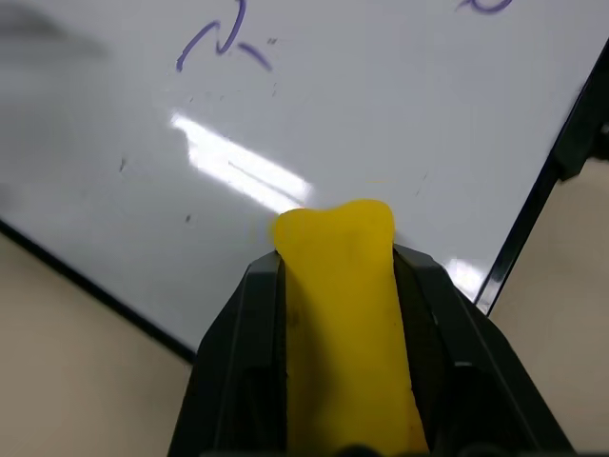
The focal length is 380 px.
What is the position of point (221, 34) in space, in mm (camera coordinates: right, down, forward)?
(-28, -71, 137)

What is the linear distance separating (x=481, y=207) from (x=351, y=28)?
75 millimetres

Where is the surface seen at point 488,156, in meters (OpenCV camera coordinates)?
(0.058, -0.022, 0.113)

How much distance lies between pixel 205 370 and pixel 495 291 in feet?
0.278

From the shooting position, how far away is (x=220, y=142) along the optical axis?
0.128m

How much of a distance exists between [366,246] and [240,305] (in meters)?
0.037

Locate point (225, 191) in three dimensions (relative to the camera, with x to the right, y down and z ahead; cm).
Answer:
(-2.4, -1.2, 12.3)

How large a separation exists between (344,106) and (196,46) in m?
0.061

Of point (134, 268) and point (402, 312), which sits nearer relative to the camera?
point (402, 312)

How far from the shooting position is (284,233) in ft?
0.322

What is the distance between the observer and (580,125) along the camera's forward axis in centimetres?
11.1

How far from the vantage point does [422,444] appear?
0.076 m

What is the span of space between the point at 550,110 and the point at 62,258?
0.161 metres

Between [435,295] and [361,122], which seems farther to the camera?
[361,122]

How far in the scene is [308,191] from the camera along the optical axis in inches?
4.73

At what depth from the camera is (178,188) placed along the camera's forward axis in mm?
125

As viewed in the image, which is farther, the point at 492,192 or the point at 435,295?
the point at 492,192

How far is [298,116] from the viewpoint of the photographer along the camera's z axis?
0.415 feet

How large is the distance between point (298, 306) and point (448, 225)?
2.07 inches

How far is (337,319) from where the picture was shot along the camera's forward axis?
0.291 ft

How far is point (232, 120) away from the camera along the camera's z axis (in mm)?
129
